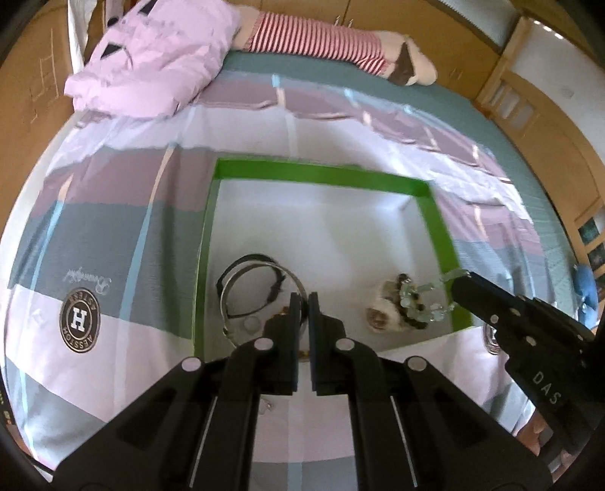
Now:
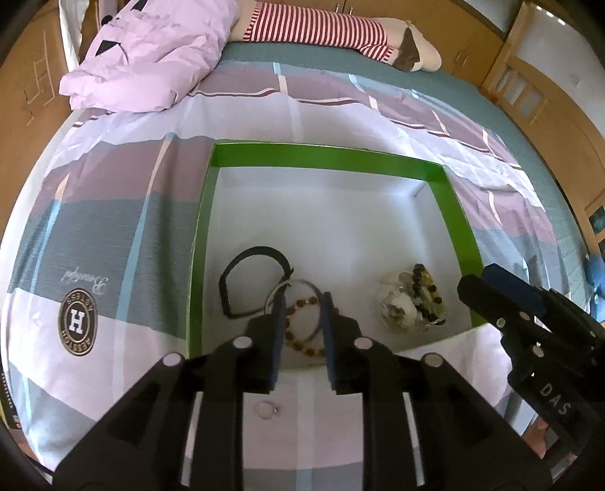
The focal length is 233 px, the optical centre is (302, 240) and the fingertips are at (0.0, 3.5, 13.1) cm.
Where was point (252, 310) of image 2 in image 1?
[247, 312]
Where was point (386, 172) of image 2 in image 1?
[375, 188]
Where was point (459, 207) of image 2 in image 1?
[443, 222]
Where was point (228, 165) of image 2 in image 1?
[228, 178]
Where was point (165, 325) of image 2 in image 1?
[167, 325]
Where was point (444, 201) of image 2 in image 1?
[429, 215]
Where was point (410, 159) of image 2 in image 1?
[398, 176]
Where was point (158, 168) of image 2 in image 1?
[161, 176]
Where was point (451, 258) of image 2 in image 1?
[434, 268]
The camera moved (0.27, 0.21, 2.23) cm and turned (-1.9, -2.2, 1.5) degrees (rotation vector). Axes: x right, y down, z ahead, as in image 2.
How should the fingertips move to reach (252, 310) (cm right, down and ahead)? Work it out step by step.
In image 1: (247, 312)
Lens distortion: small
With the camera's turn undone = (247, 312) rotated by (1.9, 2.2, -1.5) degrees = (259, 304)
Disparity in x = 259 - 252 = 7 px, too small to triangulate
Depth ~ 21.0 cm
Right of the camera ~ -4.7 cm
Down from the camera ~ 6.6 cm
Offset = (right, down, depth) - fingertips = (-4.7, 6.6, 21.0) - (0.0, 3.5, 13.1) = (-4.7, 3.1, 7.9) cm
Between the fingers? no
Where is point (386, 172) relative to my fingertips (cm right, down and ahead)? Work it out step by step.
In image 1: (375, 188)
Lens distortion: small
With the camera's turn undone = (375, 188) rotated by (1.9, 2.2, -1.5) degrees = (384, 177)
Disparity in y = 177 - 172 = 5 px, too small to triangulate
Depth ~ 26.4 cm
Right of the camera ~ 10.3 cm
Down from the camera ~ -8.3 cm
Offset = (right, down, depth) - fingertips = (10.3, -8.3, 26.4) - (0.0, 3.5, 13.1) = (10.3, -11.8, 13.3) cm
Between the fingers? no
